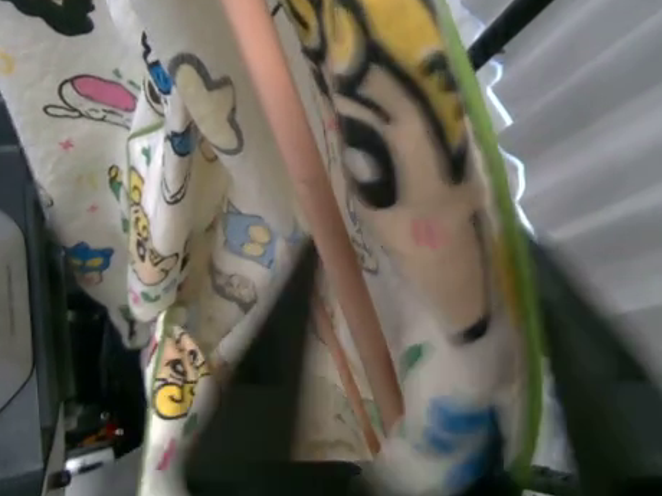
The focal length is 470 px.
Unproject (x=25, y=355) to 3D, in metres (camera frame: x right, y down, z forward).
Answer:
(-0.188, 0.067, 0.305)

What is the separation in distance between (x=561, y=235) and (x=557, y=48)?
558mm

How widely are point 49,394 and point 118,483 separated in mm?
460

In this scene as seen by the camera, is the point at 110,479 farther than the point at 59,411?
Yes

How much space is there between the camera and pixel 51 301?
34.6 centimetres

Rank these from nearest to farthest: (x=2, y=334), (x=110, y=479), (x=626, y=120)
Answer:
(x=2, y=334), (x=110, y=479), (x=626, y=120)

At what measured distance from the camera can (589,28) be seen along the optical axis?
120.3cm

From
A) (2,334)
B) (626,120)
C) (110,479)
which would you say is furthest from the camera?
(626,120)

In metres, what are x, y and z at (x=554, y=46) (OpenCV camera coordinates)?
(0.672, -0.607, 1.328)

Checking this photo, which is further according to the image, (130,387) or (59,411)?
(130,387)

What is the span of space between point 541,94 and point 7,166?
141.7 cm

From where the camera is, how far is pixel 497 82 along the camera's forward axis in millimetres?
1563

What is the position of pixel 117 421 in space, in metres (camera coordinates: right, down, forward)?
(-0.359, 0.295, 0.821)

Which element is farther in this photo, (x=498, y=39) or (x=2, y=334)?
(x=498, y=39)

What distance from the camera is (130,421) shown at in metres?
0.808

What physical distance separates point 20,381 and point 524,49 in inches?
62.42

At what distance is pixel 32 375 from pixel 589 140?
4.486 ft

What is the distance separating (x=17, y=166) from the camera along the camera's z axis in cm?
33.1

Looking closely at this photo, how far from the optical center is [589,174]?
4.091 ft

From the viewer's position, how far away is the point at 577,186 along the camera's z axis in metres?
1.287

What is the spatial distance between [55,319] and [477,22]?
1673mm

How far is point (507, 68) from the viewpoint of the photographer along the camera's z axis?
1527 millimetres

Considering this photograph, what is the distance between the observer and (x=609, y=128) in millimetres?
1182
